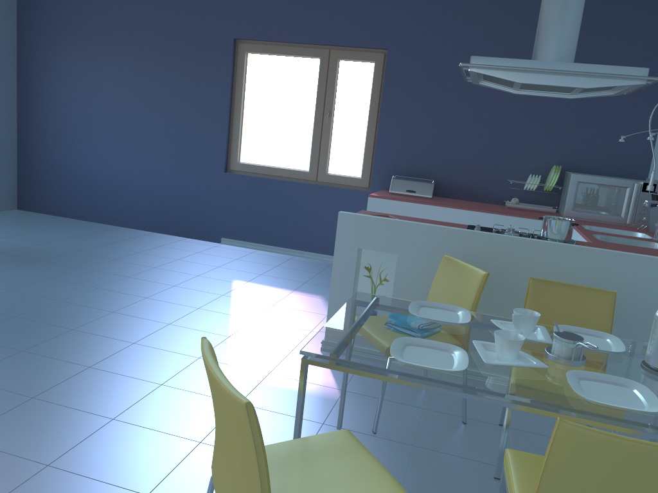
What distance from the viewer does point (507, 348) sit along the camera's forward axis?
169 cm

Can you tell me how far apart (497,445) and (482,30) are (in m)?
3.58

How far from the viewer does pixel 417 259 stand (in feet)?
9.78

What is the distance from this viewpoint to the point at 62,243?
504 centimetres

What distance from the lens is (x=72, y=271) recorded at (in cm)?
424

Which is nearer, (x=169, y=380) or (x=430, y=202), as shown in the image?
(x=169, y=380)

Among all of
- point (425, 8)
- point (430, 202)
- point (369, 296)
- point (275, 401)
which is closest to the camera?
point (369, 296)

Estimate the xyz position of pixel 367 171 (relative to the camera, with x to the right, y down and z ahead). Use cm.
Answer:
(35, -69, 525)

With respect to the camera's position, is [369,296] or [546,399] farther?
[369,296]

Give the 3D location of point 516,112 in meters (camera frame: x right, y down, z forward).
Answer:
(1.58, -1.13, 4.78)

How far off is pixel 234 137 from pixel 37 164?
2.34 m

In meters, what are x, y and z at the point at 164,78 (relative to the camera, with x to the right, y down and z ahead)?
(-1.61, -1.65, 5.60)

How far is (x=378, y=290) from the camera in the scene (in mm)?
3438

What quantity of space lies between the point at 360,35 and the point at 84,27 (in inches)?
113

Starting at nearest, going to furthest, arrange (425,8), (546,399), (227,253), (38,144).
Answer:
(546,399) < (425,8) < (227,253) < (38,144)

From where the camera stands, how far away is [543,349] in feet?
6.15

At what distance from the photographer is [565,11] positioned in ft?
9.19

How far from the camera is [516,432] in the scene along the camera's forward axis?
253 centimetres

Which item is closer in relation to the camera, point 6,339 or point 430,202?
point 6,339

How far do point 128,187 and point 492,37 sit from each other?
3.80 m

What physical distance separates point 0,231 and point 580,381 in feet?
17.2

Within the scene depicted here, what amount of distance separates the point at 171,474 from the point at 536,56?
2559 mm

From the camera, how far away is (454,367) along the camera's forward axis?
1615 millimetres
